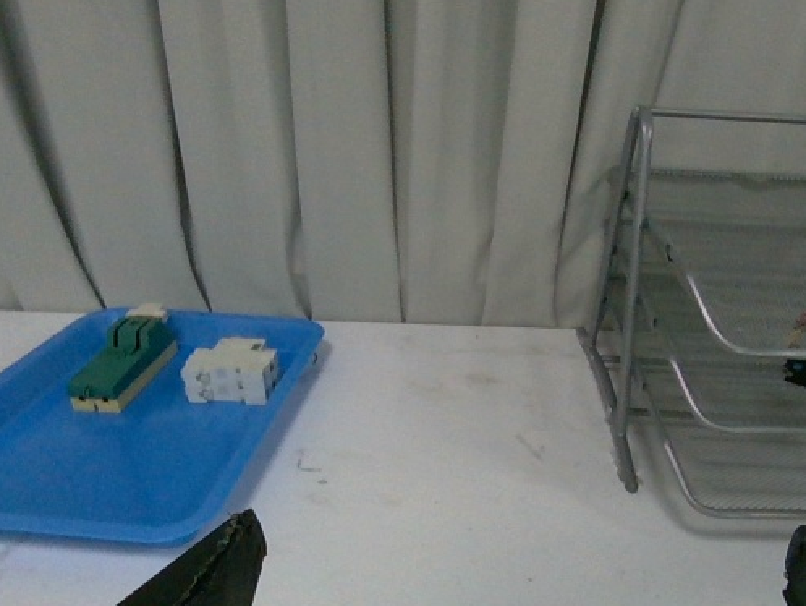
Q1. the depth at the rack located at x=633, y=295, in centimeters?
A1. 49.8

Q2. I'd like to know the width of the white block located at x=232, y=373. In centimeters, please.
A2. 8.1

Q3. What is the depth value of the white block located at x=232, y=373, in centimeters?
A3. 56.3

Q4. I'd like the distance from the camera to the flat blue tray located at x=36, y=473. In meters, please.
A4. 0.500

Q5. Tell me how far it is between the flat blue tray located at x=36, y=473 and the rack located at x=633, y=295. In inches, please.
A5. 19.1

